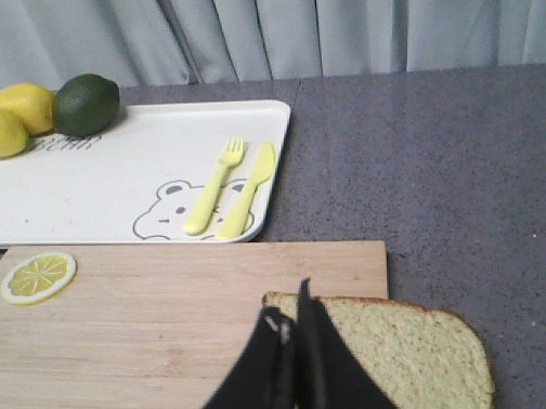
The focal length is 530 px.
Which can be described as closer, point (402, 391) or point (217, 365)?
point (402, 391)

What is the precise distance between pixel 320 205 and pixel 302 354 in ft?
1.355

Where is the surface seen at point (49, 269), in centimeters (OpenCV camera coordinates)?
(-18.4, 5.4, 44.7)

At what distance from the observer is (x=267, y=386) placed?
0.266ft

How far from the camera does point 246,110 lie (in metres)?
0.665

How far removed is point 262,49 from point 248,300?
43.0 cm

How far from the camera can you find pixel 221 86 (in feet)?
2.458

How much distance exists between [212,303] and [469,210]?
0.241m

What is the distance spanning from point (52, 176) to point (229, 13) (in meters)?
0.301

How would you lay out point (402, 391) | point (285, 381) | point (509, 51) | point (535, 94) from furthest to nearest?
1. point (509, 51)
2. point (535, 94)
3. point (402, 391)
4. point (285, 381)

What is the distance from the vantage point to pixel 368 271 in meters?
0.404

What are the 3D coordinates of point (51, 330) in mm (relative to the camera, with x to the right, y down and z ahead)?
(-163, 93, 399)

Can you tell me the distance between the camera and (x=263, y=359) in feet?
0.291

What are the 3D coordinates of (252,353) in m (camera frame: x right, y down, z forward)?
(-0.003, 0.025, 0.091)

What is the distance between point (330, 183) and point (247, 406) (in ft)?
1.511

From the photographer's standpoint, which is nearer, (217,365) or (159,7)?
(217,365)

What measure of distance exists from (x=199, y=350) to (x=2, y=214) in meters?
0.304

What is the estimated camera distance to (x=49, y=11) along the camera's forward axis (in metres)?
0.735

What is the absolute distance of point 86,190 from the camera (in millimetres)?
568

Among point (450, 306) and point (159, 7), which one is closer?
point (450, 306)

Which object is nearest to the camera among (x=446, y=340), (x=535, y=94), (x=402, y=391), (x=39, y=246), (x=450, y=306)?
(x=402, y=391)

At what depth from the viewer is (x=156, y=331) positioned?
1.263 feet

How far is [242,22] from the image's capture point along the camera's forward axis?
69.6 centimetres
